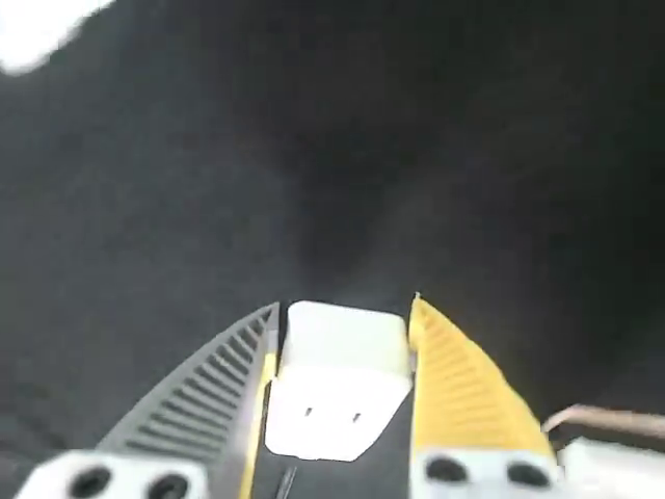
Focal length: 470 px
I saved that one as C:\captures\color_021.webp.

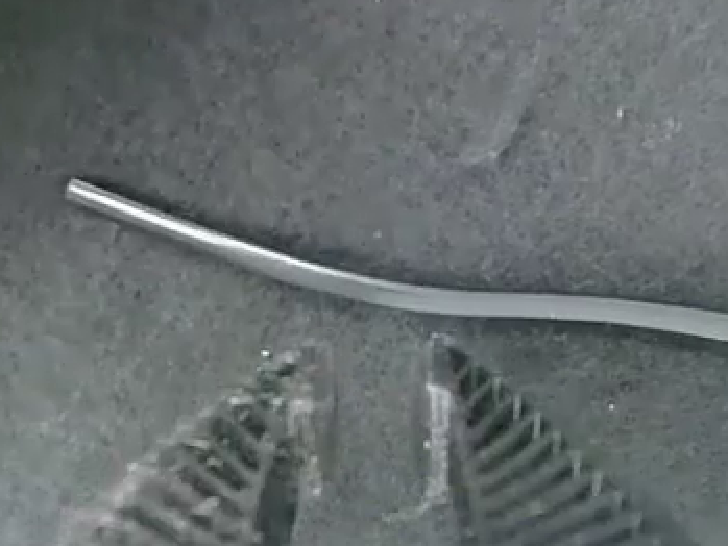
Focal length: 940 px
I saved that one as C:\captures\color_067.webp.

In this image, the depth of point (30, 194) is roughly 166 mm.
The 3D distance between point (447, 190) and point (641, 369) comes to 48 mm.
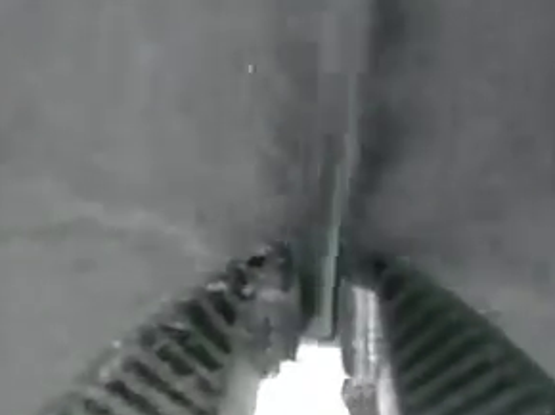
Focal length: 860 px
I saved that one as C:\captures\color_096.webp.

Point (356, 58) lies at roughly 107 mm from the camera.
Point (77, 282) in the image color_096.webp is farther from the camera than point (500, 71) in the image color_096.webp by 34 mm.
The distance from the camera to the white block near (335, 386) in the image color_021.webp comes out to 120 mm.
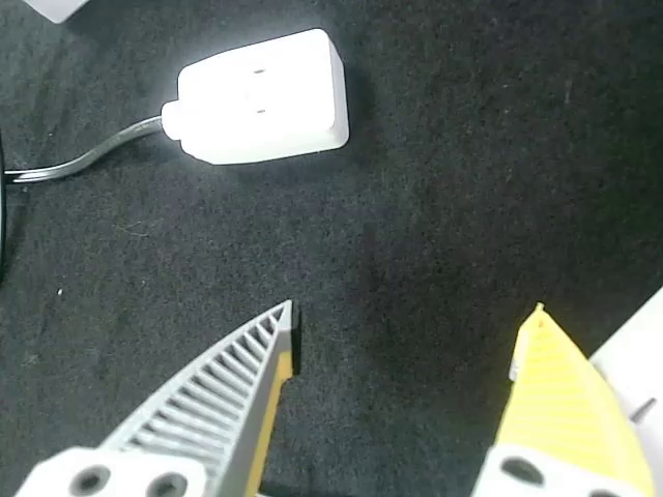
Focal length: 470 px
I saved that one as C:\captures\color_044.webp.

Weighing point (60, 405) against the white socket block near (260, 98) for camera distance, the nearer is the white socket block near (260, 98).
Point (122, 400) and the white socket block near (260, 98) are 100 mm apart.
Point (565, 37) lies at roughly 112 mm from the camera.
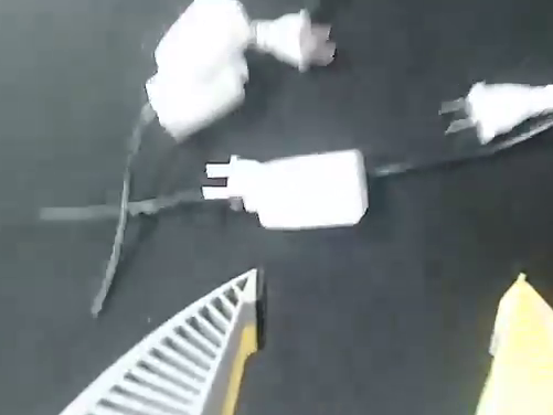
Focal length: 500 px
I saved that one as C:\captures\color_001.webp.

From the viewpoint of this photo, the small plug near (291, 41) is 258 mm away.
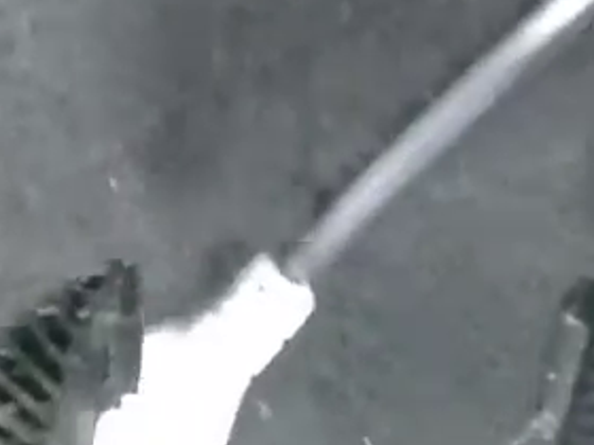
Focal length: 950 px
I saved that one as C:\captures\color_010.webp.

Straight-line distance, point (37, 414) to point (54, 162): 47 mm.
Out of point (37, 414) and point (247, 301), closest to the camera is point (37, 414).
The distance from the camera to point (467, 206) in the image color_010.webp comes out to 137 mm.
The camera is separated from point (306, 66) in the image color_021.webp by 137 mm.
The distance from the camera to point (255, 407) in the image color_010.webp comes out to 157 mm.
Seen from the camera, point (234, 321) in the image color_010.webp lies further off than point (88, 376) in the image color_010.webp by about 38 mm.
